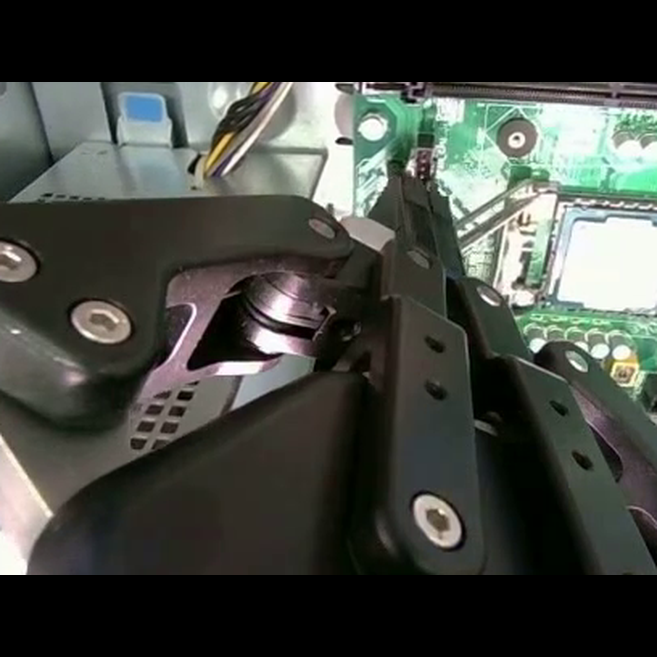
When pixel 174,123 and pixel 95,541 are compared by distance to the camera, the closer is pixel 95,541.
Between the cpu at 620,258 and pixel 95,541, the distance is 18.8cm.
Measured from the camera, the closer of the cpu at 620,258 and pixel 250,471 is pixel 250,471.
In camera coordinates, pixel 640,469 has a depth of 10.8cm.
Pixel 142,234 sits 9.4cm from the camera.
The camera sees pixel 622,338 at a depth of 22.3cm.
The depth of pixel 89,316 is 7.6cm.
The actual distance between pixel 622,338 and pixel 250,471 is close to 18.9cm.
